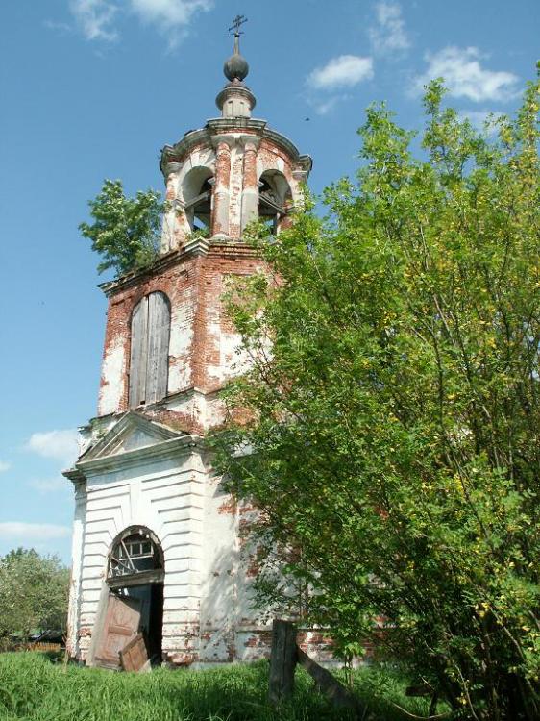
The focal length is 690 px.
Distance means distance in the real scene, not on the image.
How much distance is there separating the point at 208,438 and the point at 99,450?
804 centimetres

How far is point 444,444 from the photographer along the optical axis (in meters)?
5.75

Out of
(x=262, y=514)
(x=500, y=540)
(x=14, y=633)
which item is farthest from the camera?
(x=14, y=633)

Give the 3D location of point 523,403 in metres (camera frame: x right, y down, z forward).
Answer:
(2.33, 0.39, 6.30)

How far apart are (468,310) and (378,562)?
93.8 inches

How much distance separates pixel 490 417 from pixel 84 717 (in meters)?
4.84

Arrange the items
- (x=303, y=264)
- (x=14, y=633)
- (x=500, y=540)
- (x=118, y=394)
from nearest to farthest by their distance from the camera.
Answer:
(x=500, y=540) → (x=303, y=264) → (x=118, y=394) → (x=14, y=633)

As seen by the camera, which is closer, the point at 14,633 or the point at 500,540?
the point at 500,540

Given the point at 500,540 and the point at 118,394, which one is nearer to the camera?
the point at 500,540

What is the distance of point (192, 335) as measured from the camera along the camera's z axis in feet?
50.7

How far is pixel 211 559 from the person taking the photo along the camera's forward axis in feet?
44.5

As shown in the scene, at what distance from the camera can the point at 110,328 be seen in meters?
17.8

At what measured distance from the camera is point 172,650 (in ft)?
42.8

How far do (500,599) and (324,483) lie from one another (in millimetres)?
1862

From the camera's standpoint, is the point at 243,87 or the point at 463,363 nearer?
the point at 463,363

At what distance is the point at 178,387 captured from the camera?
15297mm

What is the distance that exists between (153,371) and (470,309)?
11023 millimetres

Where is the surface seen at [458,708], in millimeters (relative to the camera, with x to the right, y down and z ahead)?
(1585, 2924, 5754)

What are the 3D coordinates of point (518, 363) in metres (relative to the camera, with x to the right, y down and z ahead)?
(2.23, 0.03, 6.16)

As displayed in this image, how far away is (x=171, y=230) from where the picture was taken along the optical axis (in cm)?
1802

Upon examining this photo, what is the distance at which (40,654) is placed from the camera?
15.2 metres

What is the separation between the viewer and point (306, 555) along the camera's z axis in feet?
21.1

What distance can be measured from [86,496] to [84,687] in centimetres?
864
